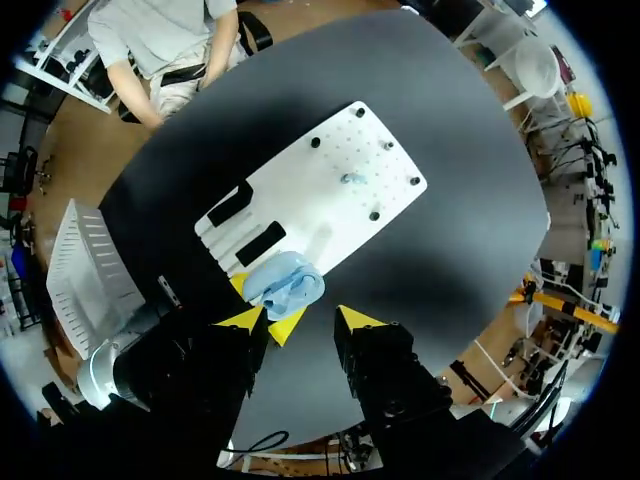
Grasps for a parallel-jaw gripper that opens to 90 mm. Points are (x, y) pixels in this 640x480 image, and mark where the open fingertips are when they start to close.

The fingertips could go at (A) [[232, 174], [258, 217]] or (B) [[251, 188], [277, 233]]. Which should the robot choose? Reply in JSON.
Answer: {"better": "A", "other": "finger_hits_object"}

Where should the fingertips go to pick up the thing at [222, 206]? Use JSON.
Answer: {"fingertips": [[225, 192], [244, 218]]}

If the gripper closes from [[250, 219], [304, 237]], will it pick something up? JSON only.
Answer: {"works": true}

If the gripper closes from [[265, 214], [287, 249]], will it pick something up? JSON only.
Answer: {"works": true}

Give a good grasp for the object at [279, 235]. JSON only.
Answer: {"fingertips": [[252, 229], [273, 256]]}

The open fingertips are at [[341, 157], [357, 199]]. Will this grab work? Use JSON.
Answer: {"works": true}

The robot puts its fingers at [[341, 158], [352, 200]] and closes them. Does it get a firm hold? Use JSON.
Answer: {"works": true}

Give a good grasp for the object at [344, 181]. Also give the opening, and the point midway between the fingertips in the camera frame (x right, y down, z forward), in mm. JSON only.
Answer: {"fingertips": [[346, 166], [354, 190]], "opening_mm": 32, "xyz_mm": [53, -70, 258]}

